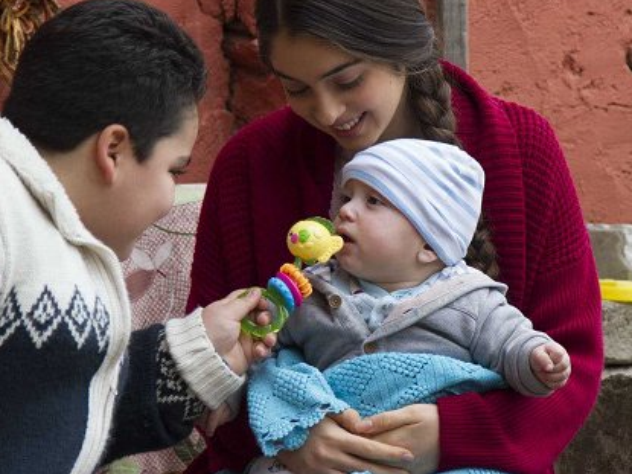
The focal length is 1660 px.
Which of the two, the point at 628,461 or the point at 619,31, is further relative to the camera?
the point at 619,31

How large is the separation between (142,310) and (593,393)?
1.22 metres

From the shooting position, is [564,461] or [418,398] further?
[564,461]

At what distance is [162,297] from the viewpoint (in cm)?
397

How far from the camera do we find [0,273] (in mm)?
2314

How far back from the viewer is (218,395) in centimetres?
283

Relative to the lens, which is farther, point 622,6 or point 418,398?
point 622,6

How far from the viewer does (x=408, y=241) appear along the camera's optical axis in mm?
2954

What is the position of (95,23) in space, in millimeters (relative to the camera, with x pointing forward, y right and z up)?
(2497, -330, 319)

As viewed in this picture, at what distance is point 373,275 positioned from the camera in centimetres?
300

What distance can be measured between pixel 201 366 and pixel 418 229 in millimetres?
464

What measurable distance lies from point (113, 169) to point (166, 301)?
1.47 meters

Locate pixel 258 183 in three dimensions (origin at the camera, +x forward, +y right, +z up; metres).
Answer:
(3.28, -0.11, 0.11)

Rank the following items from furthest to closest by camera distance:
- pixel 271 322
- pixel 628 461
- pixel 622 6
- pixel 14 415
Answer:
1. pixel 622 6
2. pixel 628 461
3. pixel 271 322
4. pixel 14 415

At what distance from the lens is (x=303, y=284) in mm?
2880

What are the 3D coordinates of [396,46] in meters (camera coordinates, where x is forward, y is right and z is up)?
(3.11, 0.15, 0.36)

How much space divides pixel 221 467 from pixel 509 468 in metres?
0.55

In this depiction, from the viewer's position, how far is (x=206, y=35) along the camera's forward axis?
4.69 m

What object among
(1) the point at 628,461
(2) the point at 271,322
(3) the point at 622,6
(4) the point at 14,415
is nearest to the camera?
(4) the point at 14,415

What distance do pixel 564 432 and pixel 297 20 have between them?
91cm

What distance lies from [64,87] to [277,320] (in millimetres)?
618

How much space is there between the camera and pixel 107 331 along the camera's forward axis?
249cm

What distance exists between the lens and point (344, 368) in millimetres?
2927
